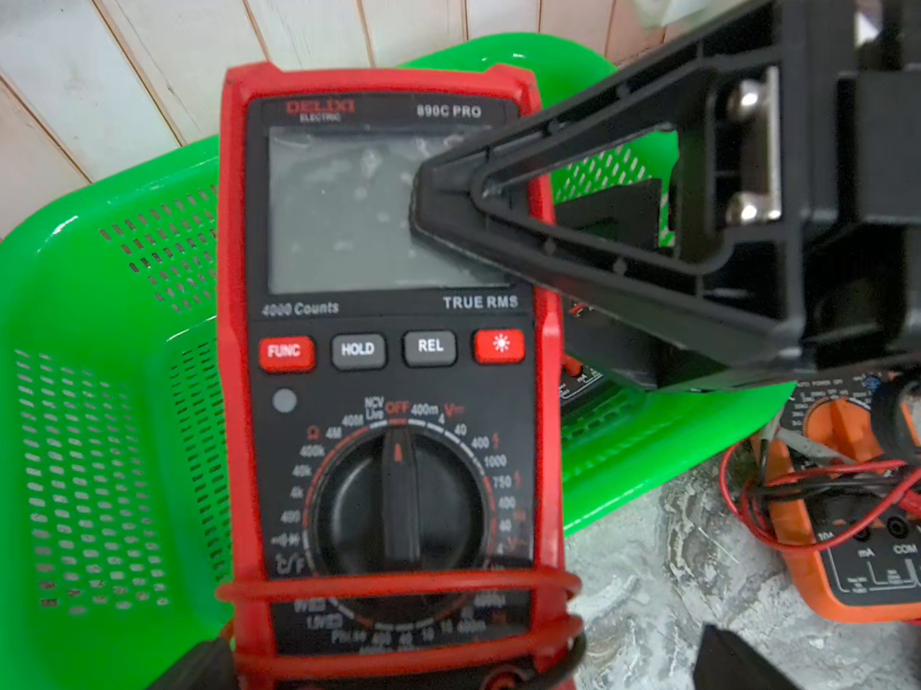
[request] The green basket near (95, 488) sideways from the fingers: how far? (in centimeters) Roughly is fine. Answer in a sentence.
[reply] The horizontal offset in the image from the tool tip to the green basket is 19 cm left.
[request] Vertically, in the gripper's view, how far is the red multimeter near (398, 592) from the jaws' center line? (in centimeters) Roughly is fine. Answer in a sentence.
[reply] According to the wrist camera, the red multimeter sits relative to the claw's center line at 1 cm up.
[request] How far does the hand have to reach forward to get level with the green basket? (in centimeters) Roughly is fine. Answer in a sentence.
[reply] Ignoring sideways offset, the green basket is ahead of the fingertips along the approach axis by 14 cm.
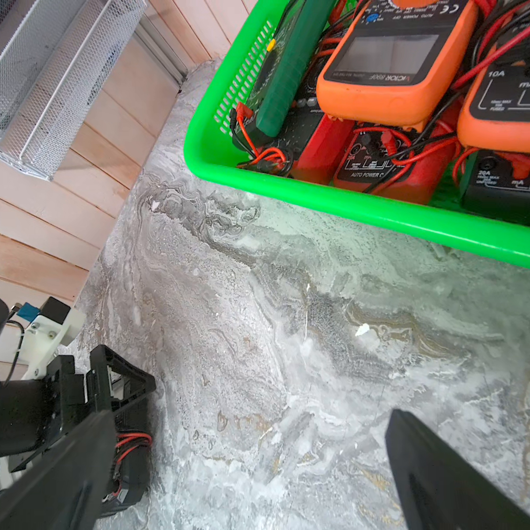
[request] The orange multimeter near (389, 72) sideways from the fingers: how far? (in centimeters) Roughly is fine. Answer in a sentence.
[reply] The horizontal offset in the image from the tool tip to the orange multimeter near (389, 72) is 9 cm right.
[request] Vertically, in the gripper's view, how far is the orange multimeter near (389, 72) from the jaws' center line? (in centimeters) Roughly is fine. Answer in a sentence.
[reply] According to the wrist camera, the orange multimeter near (389, 72) sits relative to the claw's center line at 10 cm up.
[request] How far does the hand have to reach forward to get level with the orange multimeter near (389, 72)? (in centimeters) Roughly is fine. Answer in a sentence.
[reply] Ignoring sideways offset, the orange multimeter near (389, 72) is ahead of the fingertips along the approach axis by 16 cm.
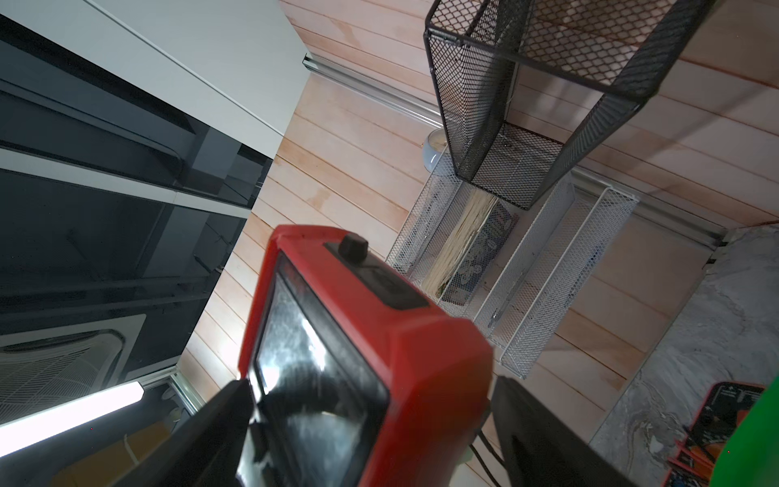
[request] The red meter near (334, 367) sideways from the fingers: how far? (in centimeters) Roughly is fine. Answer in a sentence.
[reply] The horizontal offset in the image from the tool tip to the red meter near (334, 367) is 1 cm left.
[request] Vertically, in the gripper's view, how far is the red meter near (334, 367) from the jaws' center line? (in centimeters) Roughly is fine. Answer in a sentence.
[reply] According to the wrist camera, the red meter near (334, 367) sits relative to the claw's center line at 3 cm up.
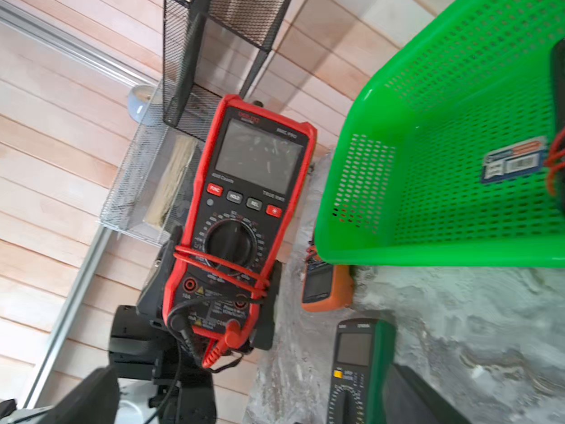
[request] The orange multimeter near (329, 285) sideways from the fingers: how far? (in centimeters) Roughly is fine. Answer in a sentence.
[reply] The horizontal offset in the image from the tool tip to the orange multimeter near (329, 285) is 11 cm right.
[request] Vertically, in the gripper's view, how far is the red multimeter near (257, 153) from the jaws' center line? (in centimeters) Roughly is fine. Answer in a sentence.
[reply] According to the wrist camera, the red multimeter near (257, 153) sits relative to the claw's center line at 3 cm up.
